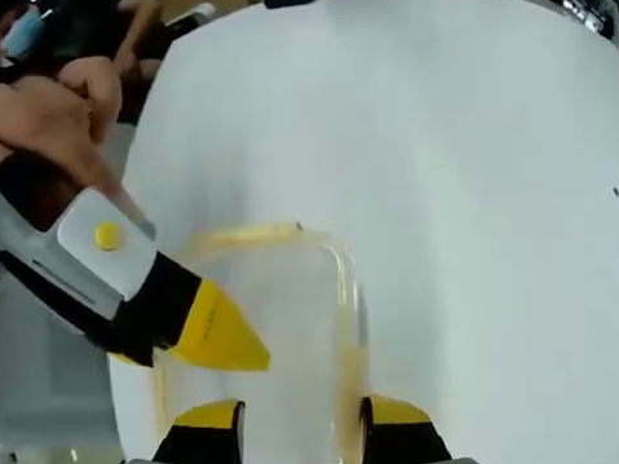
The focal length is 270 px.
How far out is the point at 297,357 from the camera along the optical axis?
18.2cm

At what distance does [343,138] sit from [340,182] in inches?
1.80

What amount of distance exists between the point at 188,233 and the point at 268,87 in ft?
0.608

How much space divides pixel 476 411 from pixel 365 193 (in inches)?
7.42

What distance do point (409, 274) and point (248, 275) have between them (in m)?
0.122

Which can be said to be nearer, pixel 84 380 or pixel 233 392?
pixel 233 392

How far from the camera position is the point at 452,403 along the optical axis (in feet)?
0.475

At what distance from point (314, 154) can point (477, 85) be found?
201 mm

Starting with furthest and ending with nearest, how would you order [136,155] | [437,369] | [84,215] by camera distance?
1. [136,155]
2. [437,369]
3. [84,215]

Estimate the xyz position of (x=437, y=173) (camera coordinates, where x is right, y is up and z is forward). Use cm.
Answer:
(10.4, 5.0, 20.3)

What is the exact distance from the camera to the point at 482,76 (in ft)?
0.748

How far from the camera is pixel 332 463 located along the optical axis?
14.8cm

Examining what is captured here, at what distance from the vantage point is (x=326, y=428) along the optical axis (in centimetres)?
15.9

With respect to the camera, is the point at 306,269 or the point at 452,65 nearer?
the point at 306,269

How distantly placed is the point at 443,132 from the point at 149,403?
1.240ft

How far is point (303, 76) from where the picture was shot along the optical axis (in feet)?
0.901

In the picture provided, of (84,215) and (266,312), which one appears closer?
(84,215)

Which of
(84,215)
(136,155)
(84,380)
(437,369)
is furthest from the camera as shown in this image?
(136,155)

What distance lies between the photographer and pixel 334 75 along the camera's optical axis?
26.5cm

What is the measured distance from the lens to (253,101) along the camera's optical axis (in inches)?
10.95

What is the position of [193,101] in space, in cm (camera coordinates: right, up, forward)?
(-15.0, 17.9, 31.2)

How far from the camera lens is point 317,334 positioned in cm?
18.5

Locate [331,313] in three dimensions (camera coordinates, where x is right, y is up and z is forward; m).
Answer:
(0.016, -0.057, 0.187)
